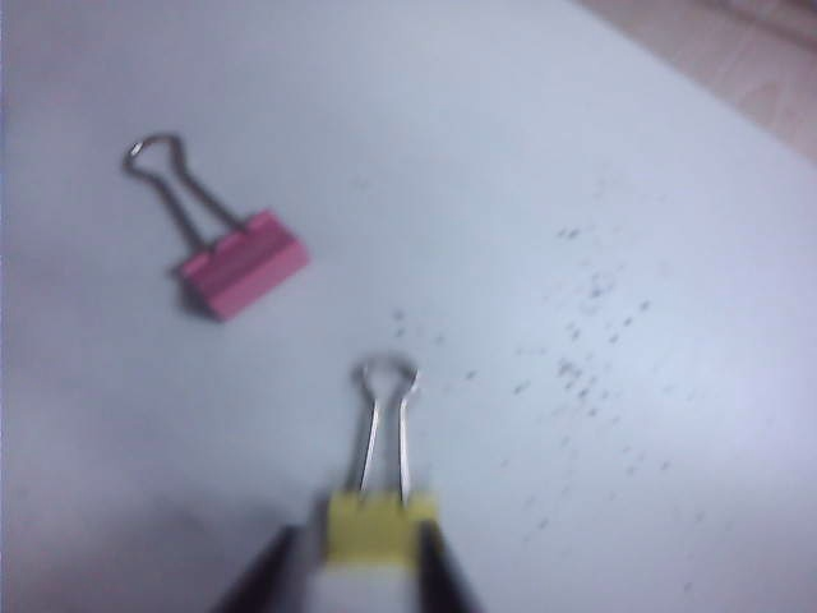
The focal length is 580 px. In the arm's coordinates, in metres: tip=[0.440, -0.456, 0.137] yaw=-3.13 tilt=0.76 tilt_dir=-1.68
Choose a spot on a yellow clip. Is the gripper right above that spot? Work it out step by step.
Yellow clip: pixel (381, 525)
Spot straight below the gripper: (358, 516)
Gap right in the image: about 0.005 m
Gap up in the image: about -0.001 m
Image right, in the arm's axes = (cos(yaw), sin(yaw)) = (cos(-3.13), sin(-3.13)) = (-1.000, -0.012)
Image up, in the arm's axes = (-sin(yaw), cos(yaw)) = (0.012, -1.000)
Move = gap right * image right + gap up * image up = 0.005 * (-1.000, -0.012) + (-0.001) * (0.012, -1.000) = (-0.005, 0.001) m
Target = tip + move = (0.440, -0.456) + (-0.005, 0.001) = (0.435, -0.455) m
Distance to move = sqrt((-0.005)^2 + 0.001^2) = 0.005 m
Lined up (within 0.02 m)? 0.005 < 0.02, so yes
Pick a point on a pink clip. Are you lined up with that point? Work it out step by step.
Pink clip: pixel (239, 263)
Spot straight below the gripper: (358, 516)
Gap right in the image: about -0.030 m
Gap up in the image: about 0.056 m
Image right, in the arm's axes = (cos(yaw), sin(yaw)) = (cos(-3.13), sin(-3.13)) = (-1.000, -0.012)
Image up, in the arm's axes = (-sin(yaw), cos(yaw)) = (0.012, -1.000)
Move = gap right * image right + gap up * image up = -0.030 * (-1.000, -0.012) + 0.056 * (0.012, -1.000) = (0.031, -0.056) m
Target = tip + move = (0.440, -0.456) + (0.031, -0.056) = (0.471, -0.512) m
Distance to move = sqrt(0.031^2 + (-0.056)^2) = 0.064 m
Lined up (within 0.02 m)? 0.064 >= 0.02, so no
